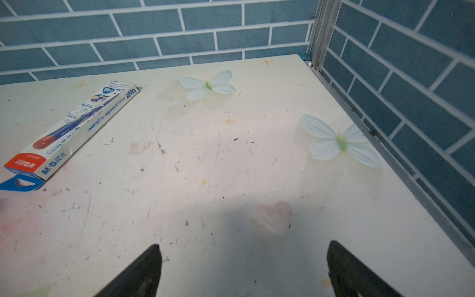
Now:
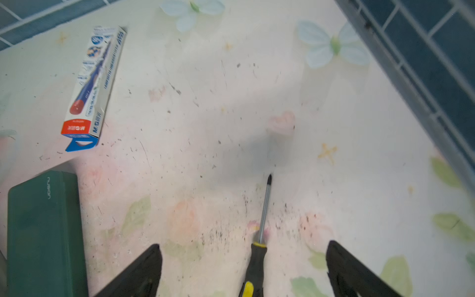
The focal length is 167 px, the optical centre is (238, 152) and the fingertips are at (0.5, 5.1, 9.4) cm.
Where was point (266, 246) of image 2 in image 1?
out of view
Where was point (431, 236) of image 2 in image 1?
out of view
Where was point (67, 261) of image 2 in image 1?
out of view
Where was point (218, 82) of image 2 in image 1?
[209, 150]
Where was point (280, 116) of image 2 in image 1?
[272, 206]
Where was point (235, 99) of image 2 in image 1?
[222, 172]
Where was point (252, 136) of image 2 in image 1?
[231, 226]
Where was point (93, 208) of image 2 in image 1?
out of view
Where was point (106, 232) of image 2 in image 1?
out of view
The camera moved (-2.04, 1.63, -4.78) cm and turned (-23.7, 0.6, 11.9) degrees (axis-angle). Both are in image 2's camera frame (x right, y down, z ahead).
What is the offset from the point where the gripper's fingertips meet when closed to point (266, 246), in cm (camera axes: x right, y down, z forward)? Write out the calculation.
Match in image 1: out of view, so can't triangulate
Depth by eye ~ 18.5 cm
Right of the camera ~ 3.1 cm
Down from the camera ~ 9.7 cm
Offset = (right, down, depth) - fingertips = (3.1, 9.7, 18.5) - (0.5, 5.1, 9.4) = (2.6, 4.6, 9.1) cm
Between the fingers? no
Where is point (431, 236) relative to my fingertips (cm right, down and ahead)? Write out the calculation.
Match in image 1: out of view, so can't triangulate
Depth by eye ~ 17.8 cm
Right of the camera ~ 20.8 cm
Down from the camera ~ 8.4 cm
Offset = (right, down, depth) - fingertips = (20.8, 8.4, 17.8) - (0.5, 5.1, 9.4) = (20.3, 3.3, 8.4) cm
Between the fingers? no
